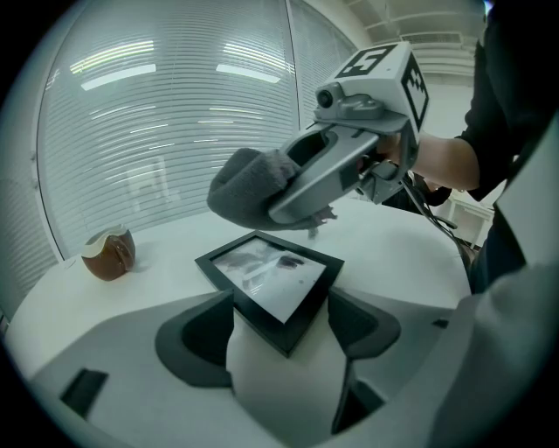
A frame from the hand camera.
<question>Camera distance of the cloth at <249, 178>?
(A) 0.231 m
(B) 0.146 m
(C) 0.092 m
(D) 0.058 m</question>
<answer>(C)</answer>
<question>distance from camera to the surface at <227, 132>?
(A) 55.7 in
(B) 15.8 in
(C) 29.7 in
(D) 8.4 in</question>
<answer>(B)</answer>
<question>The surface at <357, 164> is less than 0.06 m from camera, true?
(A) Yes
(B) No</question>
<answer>(B)</answer>
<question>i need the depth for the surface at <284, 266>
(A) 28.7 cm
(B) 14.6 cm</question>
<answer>(B)</answer>
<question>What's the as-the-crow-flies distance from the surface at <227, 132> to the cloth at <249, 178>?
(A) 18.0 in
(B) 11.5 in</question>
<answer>(A)</answer>
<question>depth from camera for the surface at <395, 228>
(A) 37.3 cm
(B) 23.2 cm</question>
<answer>(B)</answer>
